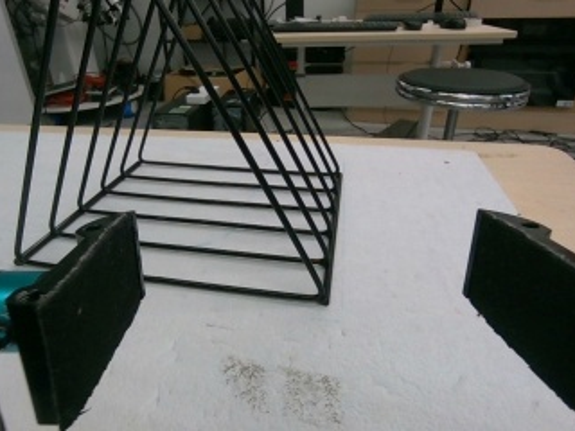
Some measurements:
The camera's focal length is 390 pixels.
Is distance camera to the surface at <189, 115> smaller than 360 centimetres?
Yes.

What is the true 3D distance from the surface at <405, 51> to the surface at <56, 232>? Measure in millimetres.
Close to 2366 millimetres.

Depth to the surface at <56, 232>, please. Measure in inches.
The surface at <56, 232> sits about 10.0 inches away.

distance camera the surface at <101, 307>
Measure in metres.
Roughly 0.074 metres.

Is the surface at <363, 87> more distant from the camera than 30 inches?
Yes.

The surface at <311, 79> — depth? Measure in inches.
Maybe 69.5 inches.

